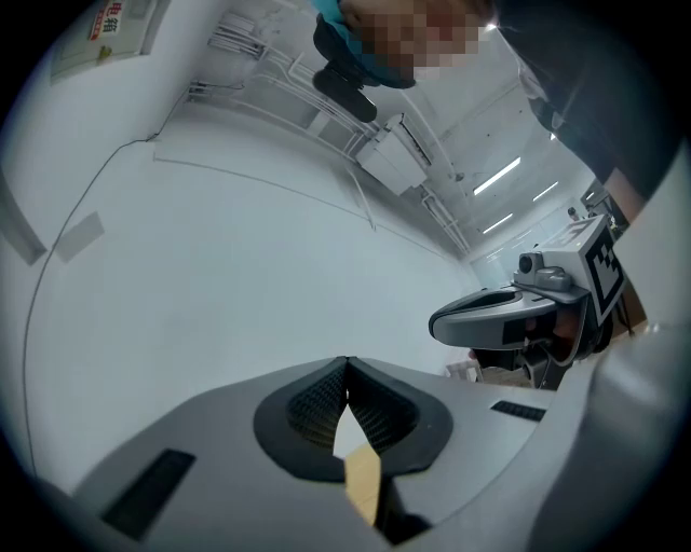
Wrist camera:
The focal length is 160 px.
Operator: Depth of point (342,307) from the viewer?
(a) 0.4 m
(b) 0.8 m
(c) 2.4 m
(d) 1.4 m
Robot: (b) 0.8 m
Operator: 0.4 m: is point (362,284) farther than that from the camera?
(a) No
(b) Yes
Robot: (b) Yes
Operator: How far apart are point (375,187) and point (362,284) in real space, point to point?
(a) 2.8 m
(b) 1.9 m
Robot: (b) 1.9 m
Operator: Say the depth of point (482,279).
(a) 2.8 m
(b) 4.9 m
Robot: (b) 4.9 m
Operator: depth from camera for point (339,206)
(a) 0.8 m
(b) 3.4 m
(c) 2.0 m
(d) 1.2 m
Robot: (d) 1.2 m
Operator: Estimate depth: point (275,223).
(a) 0.5 m
(b) 0.7 m
Robot: (b) 0.7 m
Operator: What's the camera depth reading for point (455,256)?
(a) 8.5 m
(b) 4.5 m
(c) 2.3 m
Robot: (b) 4.5 m
